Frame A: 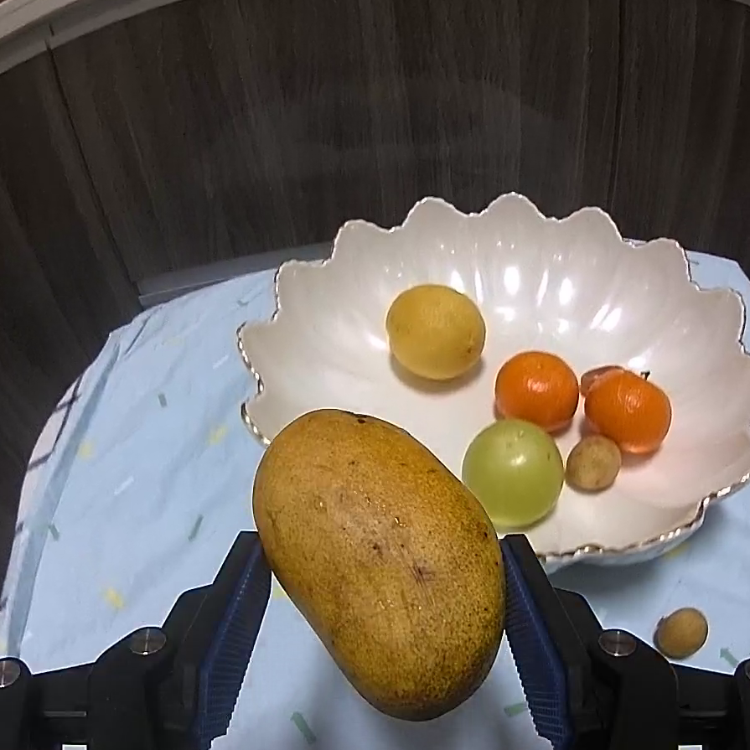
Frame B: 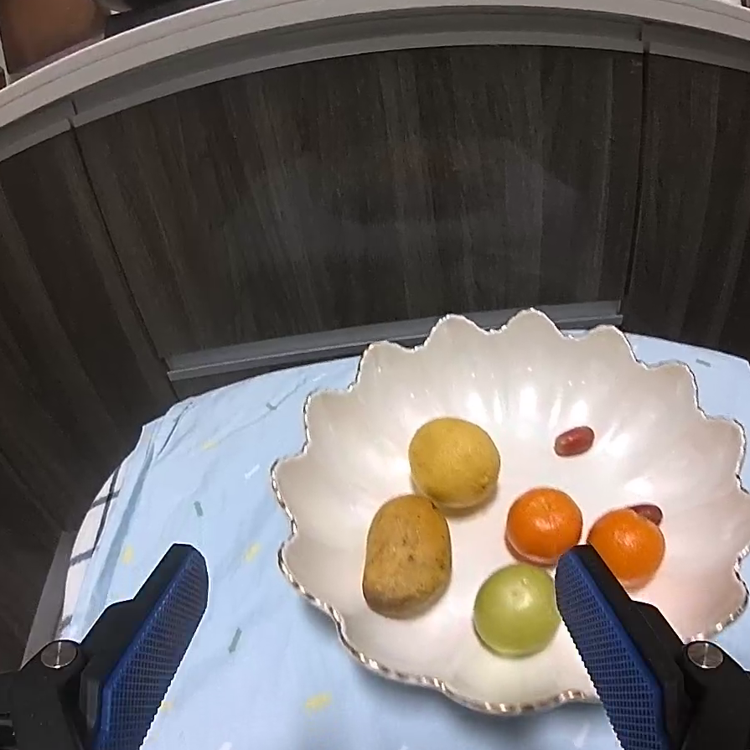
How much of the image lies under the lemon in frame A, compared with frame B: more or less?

more

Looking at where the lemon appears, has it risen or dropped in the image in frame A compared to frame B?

risen

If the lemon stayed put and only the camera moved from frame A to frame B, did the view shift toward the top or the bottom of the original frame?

the top

